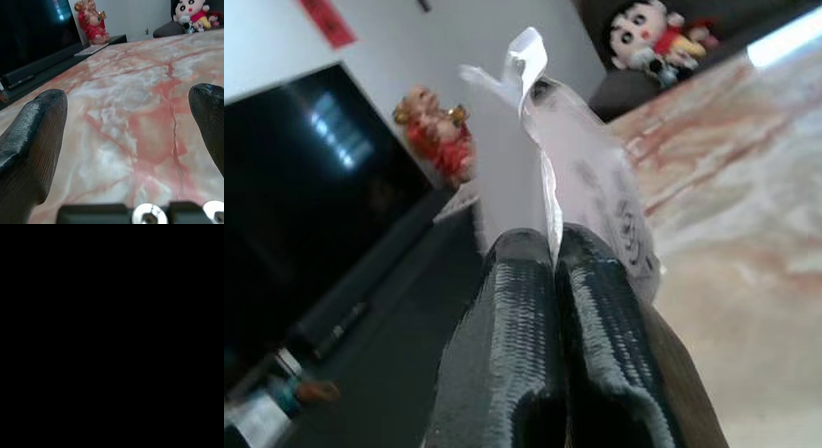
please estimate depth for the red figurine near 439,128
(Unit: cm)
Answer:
164.3
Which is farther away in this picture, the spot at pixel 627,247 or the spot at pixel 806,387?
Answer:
spot at pixel 806,387
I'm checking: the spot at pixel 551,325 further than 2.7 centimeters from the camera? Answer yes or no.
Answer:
yes
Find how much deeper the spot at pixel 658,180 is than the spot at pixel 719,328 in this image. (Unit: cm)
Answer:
20.7
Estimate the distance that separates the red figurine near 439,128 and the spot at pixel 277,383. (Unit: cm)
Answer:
96.5
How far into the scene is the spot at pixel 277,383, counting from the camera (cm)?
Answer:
98.2
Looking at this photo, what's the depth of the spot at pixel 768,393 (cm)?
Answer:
22.4
